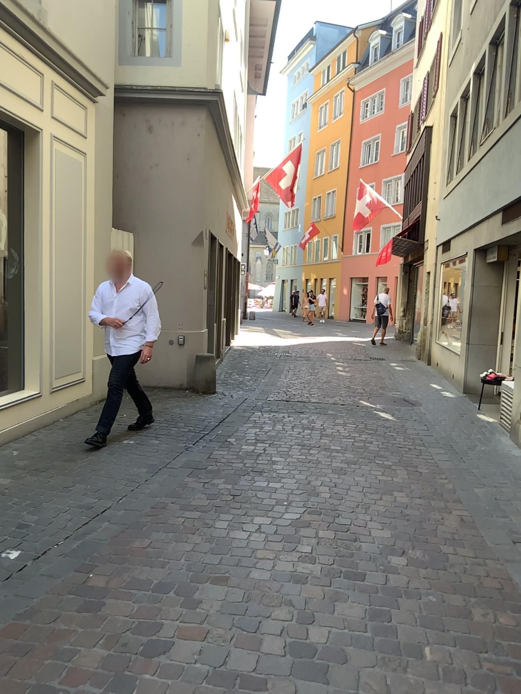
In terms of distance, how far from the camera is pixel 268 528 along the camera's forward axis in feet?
11.3

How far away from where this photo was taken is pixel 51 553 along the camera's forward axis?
3.07 metres

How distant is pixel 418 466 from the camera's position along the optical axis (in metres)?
4.90

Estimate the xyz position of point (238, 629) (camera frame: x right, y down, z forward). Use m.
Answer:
(-0.09, 1.18, 2.40)

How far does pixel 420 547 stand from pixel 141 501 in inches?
70.7

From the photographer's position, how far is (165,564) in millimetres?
2959

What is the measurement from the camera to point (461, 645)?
237 cm

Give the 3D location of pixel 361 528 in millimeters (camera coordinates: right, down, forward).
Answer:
(600, 1110, 3498)

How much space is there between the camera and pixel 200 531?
338 centimetres

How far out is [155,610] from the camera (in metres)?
2.52

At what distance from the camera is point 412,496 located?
415 centimetres

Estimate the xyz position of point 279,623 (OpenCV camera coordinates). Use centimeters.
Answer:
(8, 118, 245)

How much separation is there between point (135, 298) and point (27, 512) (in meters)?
1.99

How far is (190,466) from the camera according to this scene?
464 cm

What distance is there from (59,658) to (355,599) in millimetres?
1292
